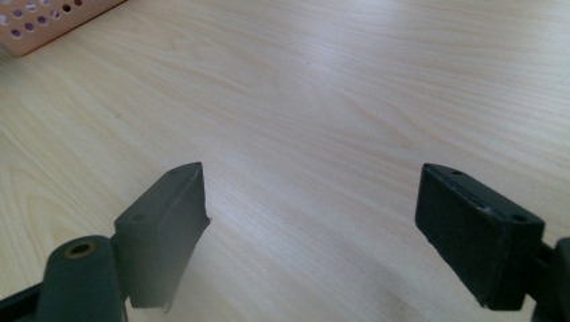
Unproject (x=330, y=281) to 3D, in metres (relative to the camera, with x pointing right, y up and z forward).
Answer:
(0.022, -0.057, 0.138)

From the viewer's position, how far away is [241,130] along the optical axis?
0.207m

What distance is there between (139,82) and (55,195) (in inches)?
4.65

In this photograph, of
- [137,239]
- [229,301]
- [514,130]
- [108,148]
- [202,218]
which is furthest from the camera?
[108,148]

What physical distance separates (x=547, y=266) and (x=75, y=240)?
10.2 centimetres

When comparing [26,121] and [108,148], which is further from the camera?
[26,121]

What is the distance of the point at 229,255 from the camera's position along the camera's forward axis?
153 millimetres

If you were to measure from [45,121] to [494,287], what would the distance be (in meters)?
0.318

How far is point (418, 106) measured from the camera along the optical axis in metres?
0.197

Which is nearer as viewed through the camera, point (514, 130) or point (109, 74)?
point (514, 130)

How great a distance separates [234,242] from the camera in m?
0.157

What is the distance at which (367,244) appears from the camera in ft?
0.478

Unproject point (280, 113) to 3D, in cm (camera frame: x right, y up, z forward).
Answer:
(-0.3, 3.4, 21.2)

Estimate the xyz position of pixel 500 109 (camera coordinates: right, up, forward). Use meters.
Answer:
(0.138, 0.033, 0.185)

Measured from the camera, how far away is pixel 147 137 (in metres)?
0.217

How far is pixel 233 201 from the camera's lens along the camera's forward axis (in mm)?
172

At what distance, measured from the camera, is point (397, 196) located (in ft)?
0.523

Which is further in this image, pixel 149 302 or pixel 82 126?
pixel 82 126

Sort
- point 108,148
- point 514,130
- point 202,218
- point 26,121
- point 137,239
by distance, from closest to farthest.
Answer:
point 137,239 → point 202,218 → point 514,130 → point 108,148 → point 26,121

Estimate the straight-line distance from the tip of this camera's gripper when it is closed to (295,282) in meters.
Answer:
0.059

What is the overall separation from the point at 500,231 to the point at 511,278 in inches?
0.47

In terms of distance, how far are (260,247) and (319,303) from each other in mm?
40

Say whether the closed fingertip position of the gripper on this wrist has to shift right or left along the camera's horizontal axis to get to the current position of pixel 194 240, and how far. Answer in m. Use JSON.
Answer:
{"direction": "left", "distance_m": 0.036}

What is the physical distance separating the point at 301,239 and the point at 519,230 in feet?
0.335

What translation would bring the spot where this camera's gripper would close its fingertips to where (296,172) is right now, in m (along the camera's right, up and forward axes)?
(-0.002, -0.001, 0.066)

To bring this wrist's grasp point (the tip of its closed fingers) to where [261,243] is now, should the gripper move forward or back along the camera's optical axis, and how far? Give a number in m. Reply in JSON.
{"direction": "forward", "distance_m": 0.042}

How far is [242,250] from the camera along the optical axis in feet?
0.504
